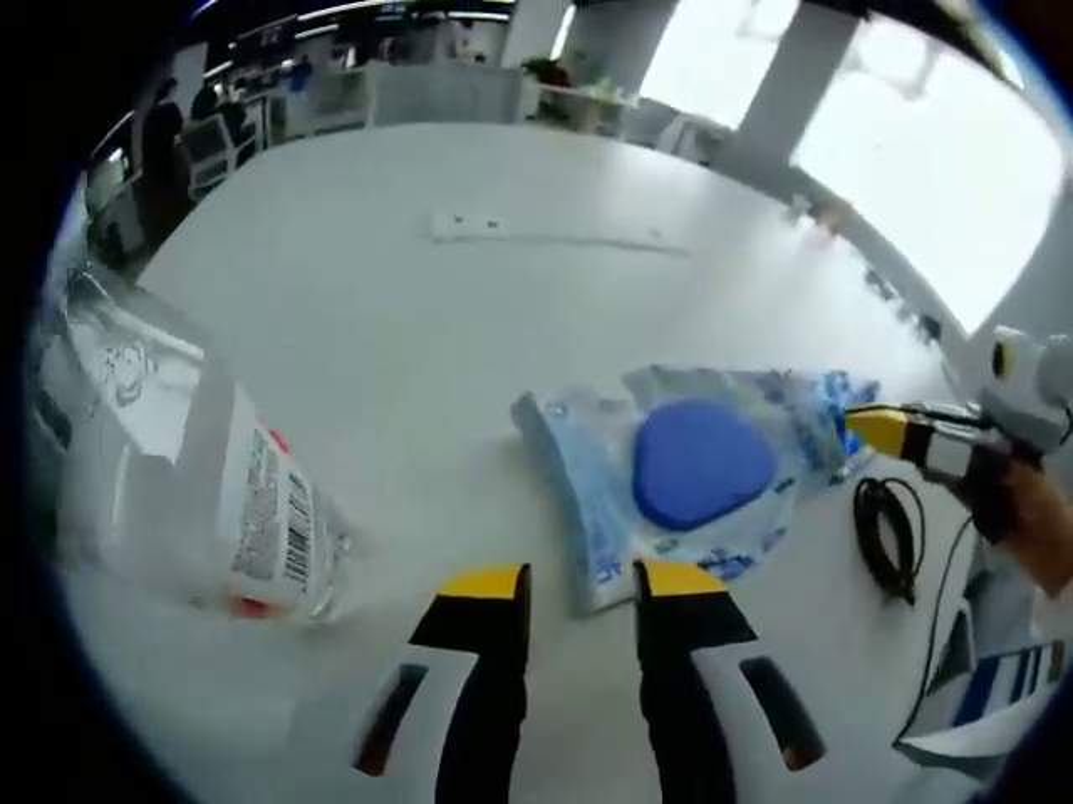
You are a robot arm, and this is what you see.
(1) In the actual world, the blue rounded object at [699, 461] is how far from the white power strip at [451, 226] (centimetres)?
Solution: 29.5
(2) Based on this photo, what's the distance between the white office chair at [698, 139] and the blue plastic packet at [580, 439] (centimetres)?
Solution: 290.1
